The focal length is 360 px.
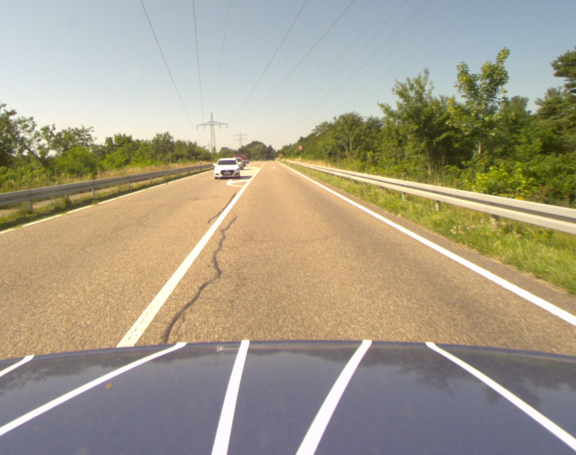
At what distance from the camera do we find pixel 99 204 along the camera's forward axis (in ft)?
40.8

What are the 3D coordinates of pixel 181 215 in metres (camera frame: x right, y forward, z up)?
(-3.20, 10.43, 0.37)

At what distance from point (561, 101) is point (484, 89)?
2779 cm

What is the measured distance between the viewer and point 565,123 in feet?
116

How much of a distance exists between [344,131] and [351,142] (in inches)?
60.9

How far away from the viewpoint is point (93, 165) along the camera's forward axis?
988 inches

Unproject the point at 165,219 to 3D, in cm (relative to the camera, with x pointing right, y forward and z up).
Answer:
(-335, 954, 20)

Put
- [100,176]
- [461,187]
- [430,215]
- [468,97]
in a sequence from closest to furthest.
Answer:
[430,215], [461,187], [468,97], [100,176]

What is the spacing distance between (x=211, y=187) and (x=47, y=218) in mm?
10335

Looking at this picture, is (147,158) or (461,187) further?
(147,158)

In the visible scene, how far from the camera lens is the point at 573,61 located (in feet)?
113

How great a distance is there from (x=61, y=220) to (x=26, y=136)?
21537 millimetres

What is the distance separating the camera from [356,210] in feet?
35.4

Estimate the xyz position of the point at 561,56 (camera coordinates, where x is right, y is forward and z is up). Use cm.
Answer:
(2501, 3424, 1590)

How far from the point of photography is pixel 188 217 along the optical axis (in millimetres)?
10013

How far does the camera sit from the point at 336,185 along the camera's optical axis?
17.3 meters

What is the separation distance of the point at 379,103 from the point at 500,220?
57.3 feet

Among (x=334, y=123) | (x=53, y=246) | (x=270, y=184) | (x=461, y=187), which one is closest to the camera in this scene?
(x=53, y=246)

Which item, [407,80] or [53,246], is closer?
[53,246]

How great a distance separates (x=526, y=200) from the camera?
35.7 ft

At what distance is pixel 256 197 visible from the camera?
47.5ft

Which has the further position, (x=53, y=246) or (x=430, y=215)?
(x=430, y=215)

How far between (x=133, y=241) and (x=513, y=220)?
6.68 meters
